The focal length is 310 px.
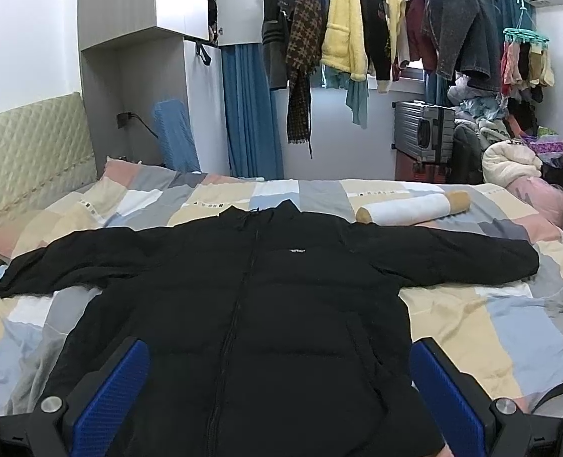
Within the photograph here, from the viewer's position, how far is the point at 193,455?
0.27 metres

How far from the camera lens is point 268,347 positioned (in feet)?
1.34

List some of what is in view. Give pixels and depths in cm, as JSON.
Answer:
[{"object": "black puffer jacket", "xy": [262, 330], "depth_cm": 44.0}, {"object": "patchwork quilt", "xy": [534, 321], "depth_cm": 45.2}, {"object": "rolled white cloth", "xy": [413, 207], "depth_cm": 81.2}]

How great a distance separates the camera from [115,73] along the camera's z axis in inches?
57.58

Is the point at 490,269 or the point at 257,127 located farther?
the point at 257,127

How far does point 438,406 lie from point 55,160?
4.821 ft

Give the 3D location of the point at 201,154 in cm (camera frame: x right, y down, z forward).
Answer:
(-49.2, -46.6, 184.1)

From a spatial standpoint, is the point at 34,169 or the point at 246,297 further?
the point at 34,169

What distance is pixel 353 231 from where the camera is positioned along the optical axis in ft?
2.40

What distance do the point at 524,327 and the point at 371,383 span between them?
37.3cm

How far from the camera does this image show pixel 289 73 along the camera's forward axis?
156.8 centimetres

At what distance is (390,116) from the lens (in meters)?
2.35

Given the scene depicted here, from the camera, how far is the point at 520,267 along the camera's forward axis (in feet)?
1.84

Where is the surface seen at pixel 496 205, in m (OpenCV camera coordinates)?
(0.774, -0.099, 0.923)

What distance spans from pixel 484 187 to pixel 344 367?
110.4 centimetres

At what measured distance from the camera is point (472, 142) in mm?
1770

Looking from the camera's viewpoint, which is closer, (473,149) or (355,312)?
(355,312)

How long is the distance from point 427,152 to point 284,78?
105.0cm
